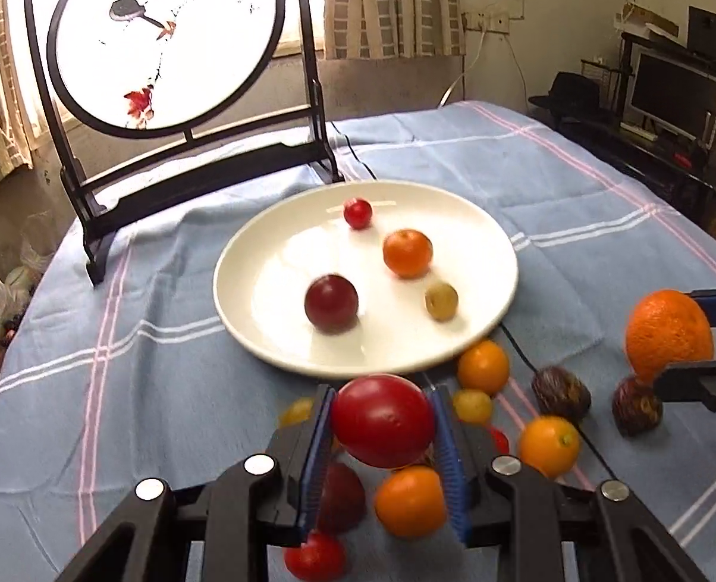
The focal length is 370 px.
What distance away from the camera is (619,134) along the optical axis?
86.4cm

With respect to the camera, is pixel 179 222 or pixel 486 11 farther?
pixel 486 11

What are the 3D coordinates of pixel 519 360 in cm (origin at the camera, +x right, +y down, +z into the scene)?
(11.6, 5.0, 24.3)

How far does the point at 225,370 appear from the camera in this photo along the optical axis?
0.26m

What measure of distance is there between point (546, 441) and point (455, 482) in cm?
11.8

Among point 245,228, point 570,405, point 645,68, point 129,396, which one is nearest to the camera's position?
point 570,405

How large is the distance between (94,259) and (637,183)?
0.77 meters

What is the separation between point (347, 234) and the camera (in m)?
0.37

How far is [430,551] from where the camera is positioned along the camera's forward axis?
154 millimetres

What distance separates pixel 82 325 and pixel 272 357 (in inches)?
10.23

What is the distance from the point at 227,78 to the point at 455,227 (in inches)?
12.91

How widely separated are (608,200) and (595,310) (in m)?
0.23

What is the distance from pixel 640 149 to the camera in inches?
30.88

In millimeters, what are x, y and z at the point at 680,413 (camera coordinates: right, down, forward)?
(239, 89, 180)

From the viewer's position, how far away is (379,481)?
0.19m

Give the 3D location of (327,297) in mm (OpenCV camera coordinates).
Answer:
(-21, 5, 256)

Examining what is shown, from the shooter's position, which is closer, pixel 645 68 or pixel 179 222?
pixel 179 222

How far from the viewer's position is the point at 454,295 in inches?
10.42

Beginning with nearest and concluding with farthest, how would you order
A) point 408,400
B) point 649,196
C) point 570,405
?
point 408,400, point 570,405, point 649,196

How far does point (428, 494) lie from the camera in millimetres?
155

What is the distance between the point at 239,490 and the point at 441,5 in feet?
3.79

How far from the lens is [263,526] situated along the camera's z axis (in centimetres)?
6.3

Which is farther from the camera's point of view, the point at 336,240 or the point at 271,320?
the point at 336,240
